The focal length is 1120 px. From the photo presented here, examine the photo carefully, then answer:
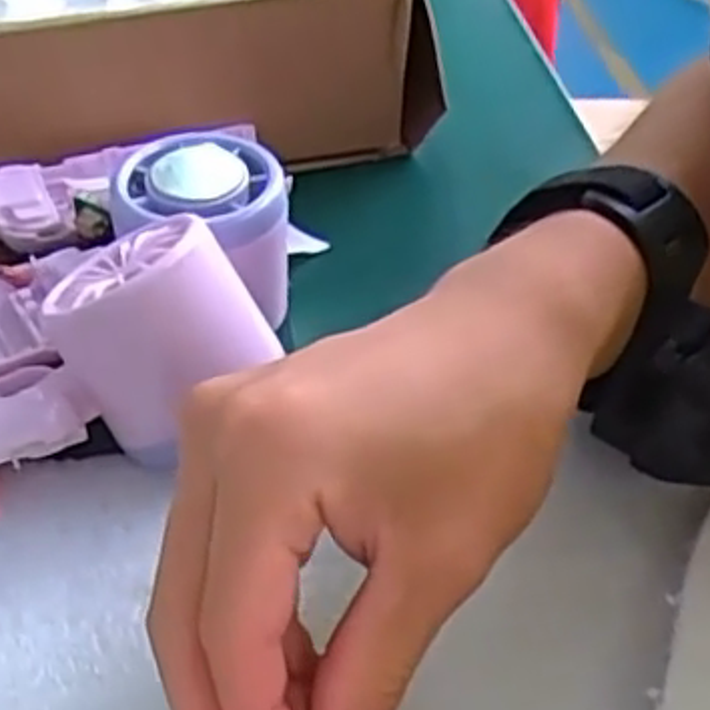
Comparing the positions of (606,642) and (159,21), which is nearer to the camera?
(606,642)

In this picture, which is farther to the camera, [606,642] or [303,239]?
[303,239]

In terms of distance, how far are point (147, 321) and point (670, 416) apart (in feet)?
0.47

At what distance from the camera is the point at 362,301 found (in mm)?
432

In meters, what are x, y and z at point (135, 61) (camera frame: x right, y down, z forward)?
(-0.079, -0.104, 0.411)

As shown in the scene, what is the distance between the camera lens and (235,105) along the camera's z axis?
440 mm

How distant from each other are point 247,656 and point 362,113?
0.29m

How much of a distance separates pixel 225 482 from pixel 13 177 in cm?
22.2

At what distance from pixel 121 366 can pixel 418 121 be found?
0.21 m

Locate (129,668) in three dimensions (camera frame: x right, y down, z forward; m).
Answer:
(-0.058, 0.080, 0.277)

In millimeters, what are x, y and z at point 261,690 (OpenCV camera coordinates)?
(-19, 68, 218)

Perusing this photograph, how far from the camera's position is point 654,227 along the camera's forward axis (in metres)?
0.31

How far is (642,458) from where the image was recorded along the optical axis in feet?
0.99

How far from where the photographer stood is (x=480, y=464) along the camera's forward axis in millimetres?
229

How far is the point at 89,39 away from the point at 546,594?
0.808 ft

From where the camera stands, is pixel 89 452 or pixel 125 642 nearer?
pixel 125 642

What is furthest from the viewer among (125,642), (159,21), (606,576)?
(159,21)

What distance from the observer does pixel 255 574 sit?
0.21 m

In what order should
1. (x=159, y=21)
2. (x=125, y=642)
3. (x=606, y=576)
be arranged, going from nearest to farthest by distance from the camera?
1. (x=125, y=642)
2. (x=606, y=576)
3. (x=159, y=21)

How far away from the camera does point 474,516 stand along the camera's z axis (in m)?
0.23

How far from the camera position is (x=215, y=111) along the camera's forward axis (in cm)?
43.8

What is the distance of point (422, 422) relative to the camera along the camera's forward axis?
0.741 feet

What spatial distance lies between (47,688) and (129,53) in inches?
9.22
